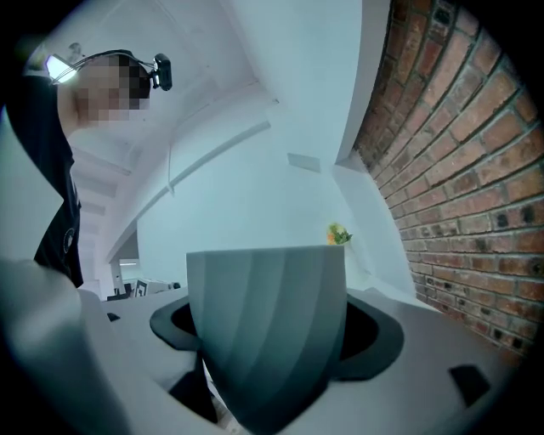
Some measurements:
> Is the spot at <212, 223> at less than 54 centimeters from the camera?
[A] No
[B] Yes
A
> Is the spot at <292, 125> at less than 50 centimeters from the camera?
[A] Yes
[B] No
B
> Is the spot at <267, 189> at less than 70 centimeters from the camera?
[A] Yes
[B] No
B
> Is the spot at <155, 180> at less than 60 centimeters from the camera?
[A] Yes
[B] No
B
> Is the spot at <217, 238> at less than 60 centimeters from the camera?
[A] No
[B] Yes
A
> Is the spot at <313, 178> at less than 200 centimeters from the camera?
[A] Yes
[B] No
A
